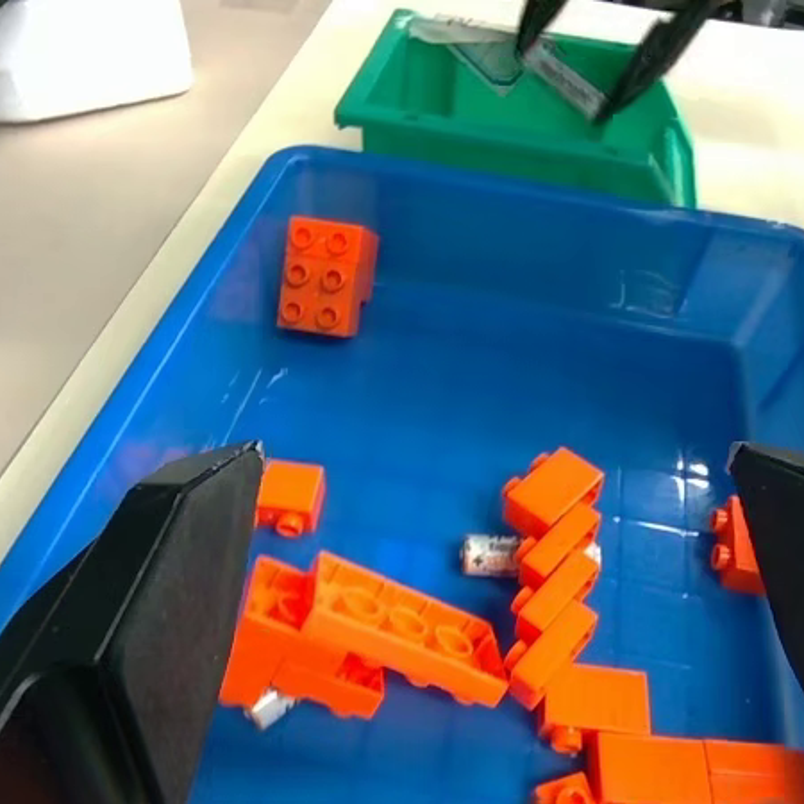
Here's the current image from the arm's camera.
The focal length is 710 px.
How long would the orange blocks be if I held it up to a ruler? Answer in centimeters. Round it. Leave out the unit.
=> 6
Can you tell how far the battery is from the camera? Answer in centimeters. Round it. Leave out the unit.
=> 23
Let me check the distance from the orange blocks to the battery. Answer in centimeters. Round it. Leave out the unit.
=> 5
